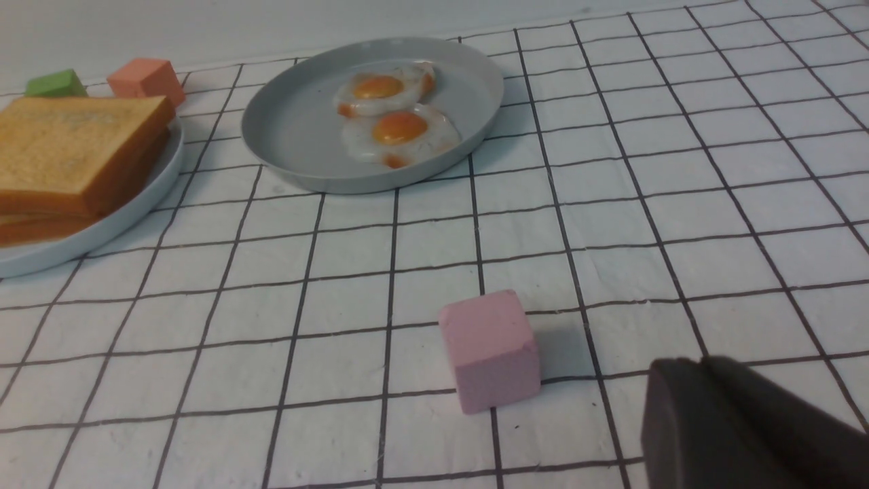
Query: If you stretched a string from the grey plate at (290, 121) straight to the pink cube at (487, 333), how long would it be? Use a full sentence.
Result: The Euclidean distance from the grey plate at (290, 121) to the pink cube at (487, 333) measures 0.290 metres.
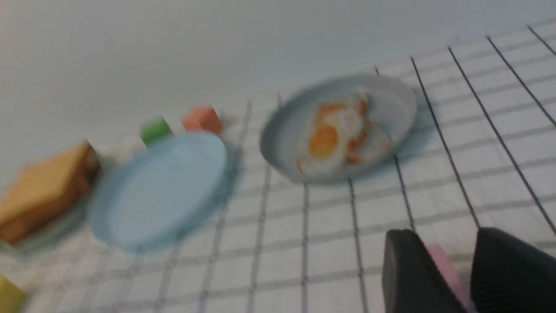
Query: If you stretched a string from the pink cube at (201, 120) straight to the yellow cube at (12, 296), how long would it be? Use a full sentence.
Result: The Euclidean distance from the pink cube at (201, 120) to the yellow cube at (12, 296) measures 0.302 metres.
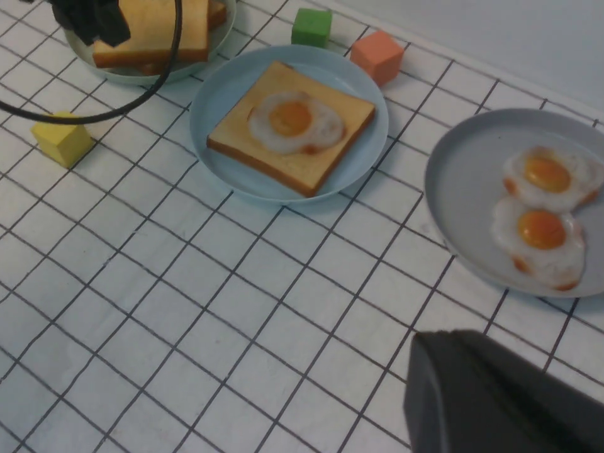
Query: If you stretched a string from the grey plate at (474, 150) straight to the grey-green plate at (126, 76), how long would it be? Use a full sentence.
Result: The Euclidean distance from the grey plate at (474, 150) to the grey-green plate at (126, 76) measures 0.348 metres.
